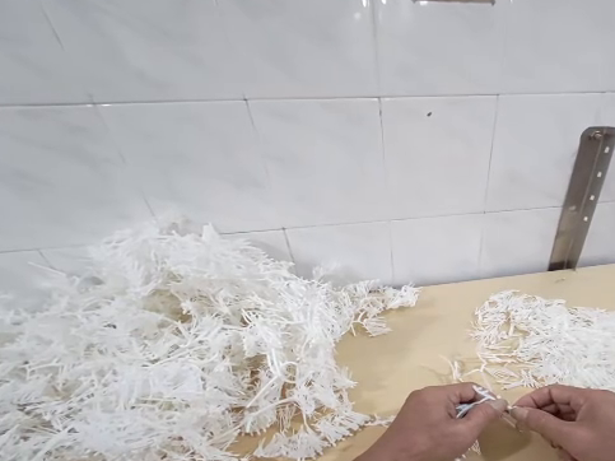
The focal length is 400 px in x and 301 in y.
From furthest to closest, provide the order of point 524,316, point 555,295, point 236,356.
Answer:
point 555,295 > point 524,316 > point 236,356

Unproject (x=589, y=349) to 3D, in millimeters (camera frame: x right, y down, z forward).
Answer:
(320, 175, 381)

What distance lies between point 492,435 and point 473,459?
4.4 cm

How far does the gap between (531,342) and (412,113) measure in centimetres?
40.6

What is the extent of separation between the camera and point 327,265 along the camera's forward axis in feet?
2.045

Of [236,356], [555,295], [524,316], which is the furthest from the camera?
[555,295]

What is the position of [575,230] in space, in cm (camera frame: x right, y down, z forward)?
(43.0, -1.0, 59.0)

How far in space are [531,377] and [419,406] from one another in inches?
7.10

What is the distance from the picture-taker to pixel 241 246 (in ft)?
1.905

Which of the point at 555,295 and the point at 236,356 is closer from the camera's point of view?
the point at 236,356

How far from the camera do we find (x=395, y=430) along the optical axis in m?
0.291

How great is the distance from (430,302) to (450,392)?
27.0 cm

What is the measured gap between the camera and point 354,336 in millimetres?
524

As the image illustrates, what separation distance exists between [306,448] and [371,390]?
0.340 feet

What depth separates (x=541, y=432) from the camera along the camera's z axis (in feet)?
0.882

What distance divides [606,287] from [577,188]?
0.215 m

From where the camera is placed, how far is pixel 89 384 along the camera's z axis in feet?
1.329

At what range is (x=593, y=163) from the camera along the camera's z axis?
21.46 inches

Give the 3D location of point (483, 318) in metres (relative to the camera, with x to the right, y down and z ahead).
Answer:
(0.240, 0.157, 0.507)

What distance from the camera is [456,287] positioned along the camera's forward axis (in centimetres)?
59.7

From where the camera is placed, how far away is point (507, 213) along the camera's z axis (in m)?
0.596

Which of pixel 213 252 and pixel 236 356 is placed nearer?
pixel 236 356
